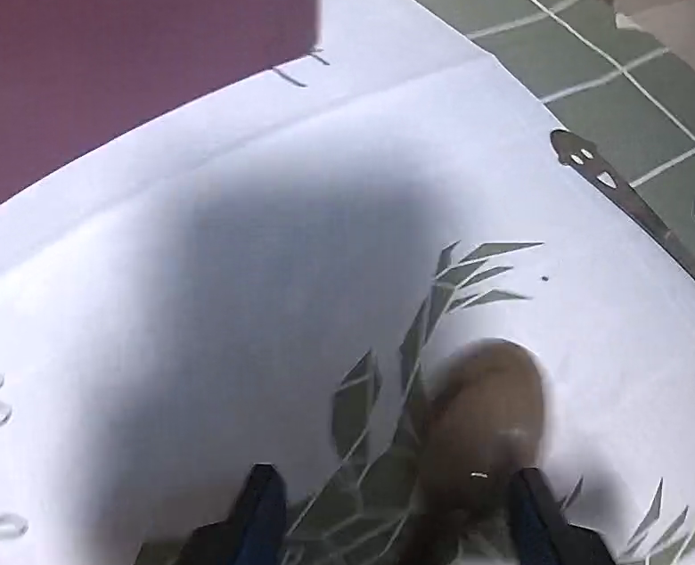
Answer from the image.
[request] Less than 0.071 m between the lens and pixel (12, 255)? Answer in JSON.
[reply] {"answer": false}
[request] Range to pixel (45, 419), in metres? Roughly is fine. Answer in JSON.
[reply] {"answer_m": 0.14}
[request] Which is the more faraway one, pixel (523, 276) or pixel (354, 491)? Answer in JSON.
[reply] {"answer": "pixel (523, 276)"}
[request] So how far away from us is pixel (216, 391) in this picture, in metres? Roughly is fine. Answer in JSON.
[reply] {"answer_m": 0.14}
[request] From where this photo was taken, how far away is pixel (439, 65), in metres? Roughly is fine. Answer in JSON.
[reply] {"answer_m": 0.21}
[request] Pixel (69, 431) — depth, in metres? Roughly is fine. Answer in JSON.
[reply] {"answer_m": 0.14}
